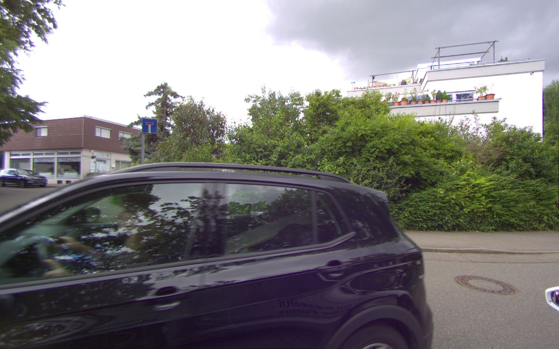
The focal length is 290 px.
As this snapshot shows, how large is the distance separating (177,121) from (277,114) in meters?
5.27

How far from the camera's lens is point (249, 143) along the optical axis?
9.39m

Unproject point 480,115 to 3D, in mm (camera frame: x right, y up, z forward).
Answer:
(10375, 3041, 14932)

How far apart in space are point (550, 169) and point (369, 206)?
1069 cm

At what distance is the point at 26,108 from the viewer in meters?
24.0

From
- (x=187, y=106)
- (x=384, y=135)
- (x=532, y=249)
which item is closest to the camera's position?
(x=532, y=249)

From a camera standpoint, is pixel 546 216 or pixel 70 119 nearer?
pixel 546 216

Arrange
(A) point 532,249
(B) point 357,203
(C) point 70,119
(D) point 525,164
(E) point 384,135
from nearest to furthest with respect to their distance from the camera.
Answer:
(B) point 357,203 < (A) point 532,249 < (E) point 384,135 < (D) point 525,164 < (C) point 70,119

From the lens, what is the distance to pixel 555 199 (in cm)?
956

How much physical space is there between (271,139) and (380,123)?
3376 mm

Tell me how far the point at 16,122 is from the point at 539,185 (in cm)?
3312

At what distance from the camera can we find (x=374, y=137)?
845cm

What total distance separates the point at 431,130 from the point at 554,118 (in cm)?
2493

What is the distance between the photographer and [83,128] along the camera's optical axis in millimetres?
30346

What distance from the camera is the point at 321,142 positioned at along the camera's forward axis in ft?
29.2

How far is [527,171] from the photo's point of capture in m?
9.23

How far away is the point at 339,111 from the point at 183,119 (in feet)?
21.8

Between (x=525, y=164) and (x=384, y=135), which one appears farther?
(x=525, y=164)

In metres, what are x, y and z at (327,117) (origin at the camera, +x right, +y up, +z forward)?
(1.52, 1.87, 9.43)

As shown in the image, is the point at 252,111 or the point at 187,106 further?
the point at 187,106

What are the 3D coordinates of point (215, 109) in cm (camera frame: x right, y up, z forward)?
(-294, 283, 1263)

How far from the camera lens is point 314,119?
34.1ft

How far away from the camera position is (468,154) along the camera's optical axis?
32.9 feet
